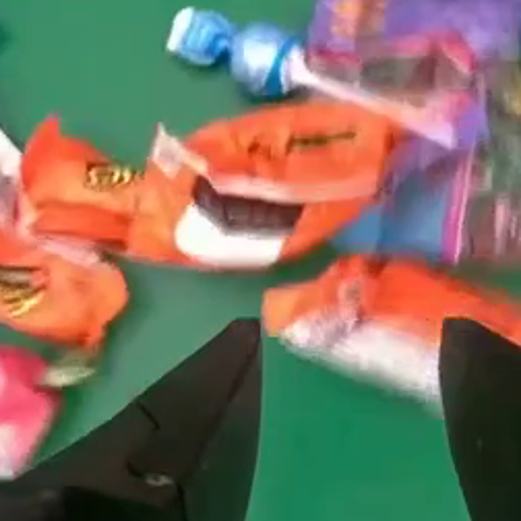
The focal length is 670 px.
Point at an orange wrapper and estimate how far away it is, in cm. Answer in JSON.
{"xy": [358, 319], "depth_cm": 18.4}
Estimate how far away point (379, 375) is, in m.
0.184
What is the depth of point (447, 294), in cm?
18.5
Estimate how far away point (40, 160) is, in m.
0.188
